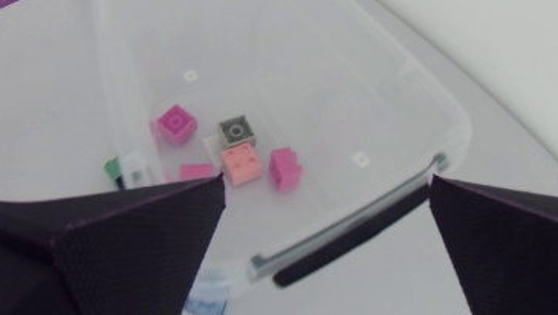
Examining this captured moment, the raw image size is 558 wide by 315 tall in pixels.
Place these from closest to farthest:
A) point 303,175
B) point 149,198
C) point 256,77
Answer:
point 149,198 → point 303,175 → point 256,77

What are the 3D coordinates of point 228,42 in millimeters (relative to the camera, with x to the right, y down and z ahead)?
(-60, -130, 381)

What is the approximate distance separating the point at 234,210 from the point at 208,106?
133 mm

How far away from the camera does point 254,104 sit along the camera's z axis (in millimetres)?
409

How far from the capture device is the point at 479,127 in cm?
42.5

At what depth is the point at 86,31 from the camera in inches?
17.69

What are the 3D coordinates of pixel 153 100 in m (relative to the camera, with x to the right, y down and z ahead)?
(-0.152, -0.063, 0.396)

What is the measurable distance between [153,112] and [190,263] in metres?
0.333

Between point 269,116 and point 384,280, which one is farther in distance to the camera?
point 269,116

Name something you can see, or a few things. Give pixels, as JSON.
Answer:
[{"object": "clear container", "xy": [300, 6]}]

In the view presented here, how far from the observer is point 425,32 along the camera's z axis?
20.95 inches

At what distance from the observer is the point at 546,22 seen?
1.123 ft

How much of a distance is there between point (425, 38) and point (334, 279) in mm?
441

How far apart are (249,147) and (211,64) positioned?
12.4 centimetres

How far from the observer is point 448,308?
0.294m

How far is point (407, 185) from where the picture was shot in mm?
175

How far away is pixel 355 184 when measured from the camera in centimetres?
36.4

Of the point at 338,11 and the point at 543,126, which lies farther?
the point at 543,126
